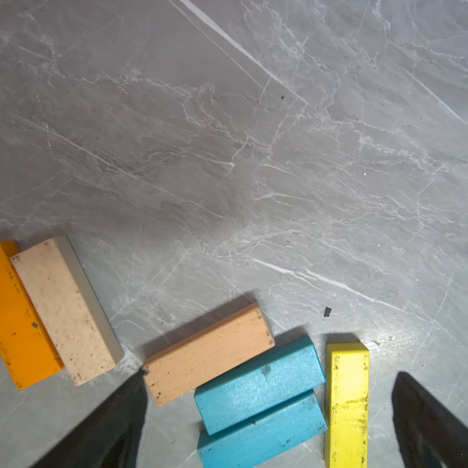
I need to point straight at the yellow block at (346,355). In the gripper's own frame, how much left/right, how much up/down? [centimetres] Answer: It's 5.4 cm right and 7.4 cm down.
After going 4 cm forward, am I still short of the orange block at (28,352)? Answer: Yes
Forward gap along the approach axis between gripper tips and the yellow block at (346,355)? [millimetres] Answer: The yellow block at (346,355): 76 mm.
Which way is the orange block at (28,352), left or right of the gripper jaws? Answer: Easy: left.
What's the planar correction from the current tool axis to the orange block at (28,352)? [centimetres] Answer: It's 15.6 cm left and 5.4 cm down.
